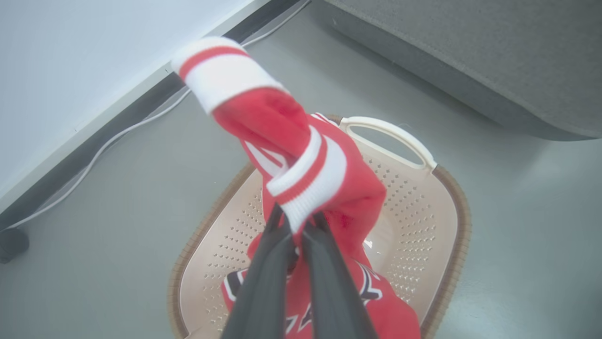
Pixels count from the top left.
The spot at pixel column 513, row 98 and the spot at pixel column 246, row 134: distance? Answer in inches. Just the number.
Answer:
15.3
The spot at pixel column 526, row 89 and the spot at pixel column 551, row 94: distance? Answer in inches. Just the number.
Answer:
1.1
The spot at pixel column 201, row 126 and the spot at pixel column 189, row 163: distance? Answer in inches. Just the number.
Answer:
3.4
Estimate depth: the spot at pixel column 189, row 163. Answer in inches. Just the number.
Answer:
18.1
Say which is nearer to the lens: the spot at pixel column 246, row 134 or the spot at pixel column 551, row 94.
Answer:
spot at pixel column 246, row 134
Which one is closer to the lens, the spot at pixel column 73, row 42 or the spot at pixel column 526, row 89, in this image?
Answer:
spot at pixel column 526, row 89
